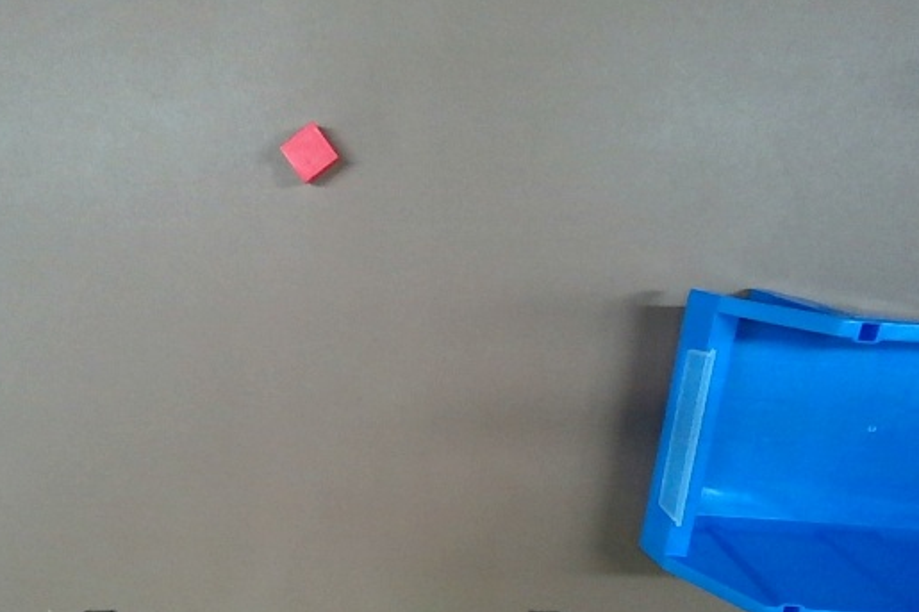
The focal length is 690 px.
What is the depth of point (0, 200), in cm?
60.6
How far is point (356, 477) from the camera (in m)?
0.661
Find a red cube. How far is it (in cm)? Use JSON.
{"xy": [311, 150], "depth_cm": 56.0}
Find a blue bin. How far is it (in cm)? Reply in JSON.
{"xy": [800, 479], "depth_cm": 64.7}
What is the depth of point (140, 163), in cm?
59.4
